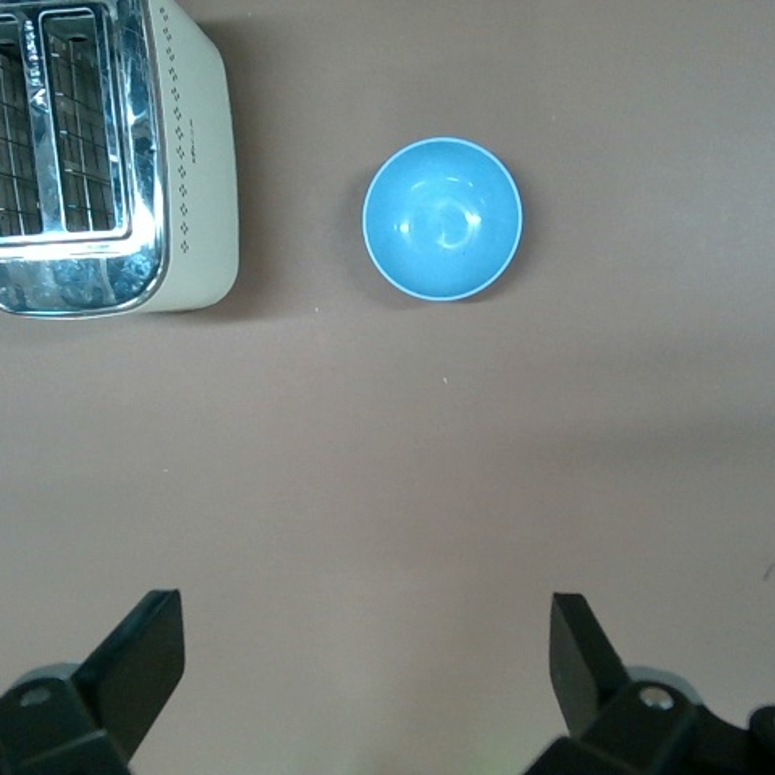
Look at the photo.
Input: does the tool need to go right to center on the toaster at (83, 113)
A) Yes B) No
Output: B)
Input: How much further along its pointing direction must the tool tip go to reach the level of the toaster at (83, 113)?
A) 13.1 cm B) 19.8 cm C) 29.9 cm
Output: C)
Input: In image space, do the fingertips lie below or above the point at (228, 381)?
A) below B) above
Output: A)
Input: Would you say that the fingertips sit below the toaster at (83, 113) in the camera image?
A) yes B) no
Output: A)
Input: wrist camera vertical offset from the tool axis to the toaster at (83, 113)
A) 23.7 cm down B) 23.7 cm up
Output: B)
